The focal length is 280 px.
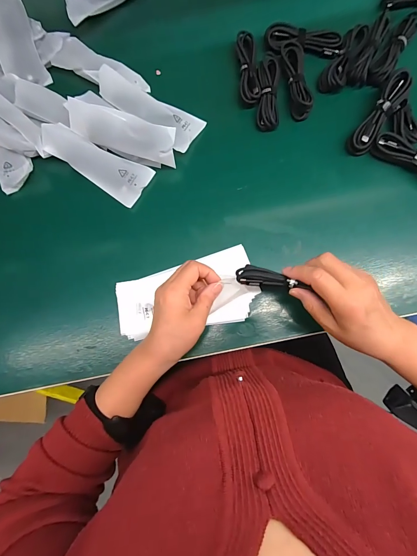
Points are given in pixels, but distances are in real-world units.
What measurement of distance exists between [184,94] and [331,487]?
1.639 ft

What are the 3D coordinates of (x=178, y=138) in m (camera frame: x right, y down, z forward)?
(-0.042, -0.196, 0.398)

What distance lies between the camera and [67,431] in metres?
0.30

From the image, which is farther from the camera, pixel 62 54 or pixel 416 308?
pixel 62 54

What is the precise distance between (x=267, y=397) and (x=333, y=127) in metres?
0.38

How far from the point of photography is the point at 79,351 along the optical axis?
38.2 cm

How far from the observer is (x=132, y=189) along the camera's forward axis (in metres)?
0.40

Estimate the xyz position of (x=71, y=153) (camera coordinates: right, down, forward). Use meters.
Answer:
(-0.195, -0.178, 0.404)

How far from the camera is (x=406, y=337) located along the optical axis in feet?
0.97

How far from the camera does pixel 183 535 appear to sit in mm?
164

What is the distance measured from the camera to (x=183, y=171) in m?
0.41

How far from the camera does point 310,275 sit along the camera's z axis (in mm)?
284

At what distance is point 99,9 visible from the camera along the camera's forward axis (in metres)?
0.45

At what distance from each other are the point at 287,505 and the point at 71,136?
472mm

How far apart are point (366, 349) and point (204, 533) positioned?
8.71 inches

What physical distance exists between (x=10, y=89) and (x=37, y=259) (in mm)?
563

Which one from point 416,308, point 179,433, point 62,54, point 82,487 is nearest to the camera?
point 179,433

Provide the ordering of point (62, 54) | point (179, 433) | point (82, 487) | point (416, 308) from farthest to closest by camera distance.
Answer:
1. point (62, 54)
2. point (416, 308)
3. point (82, 487)
4. point (179, 433)

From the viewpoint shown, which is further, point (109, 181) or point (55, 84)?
point (55, 84)

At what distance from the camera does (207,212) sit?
399 millimetres

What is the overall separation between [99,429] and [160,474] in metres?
0.14

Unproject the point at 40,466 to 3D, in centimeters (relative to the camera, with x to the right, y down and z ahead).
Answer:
(-16.8, 18.8, 28.2)

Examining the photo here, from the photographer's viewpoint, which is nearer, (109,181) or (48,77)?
(109,181)
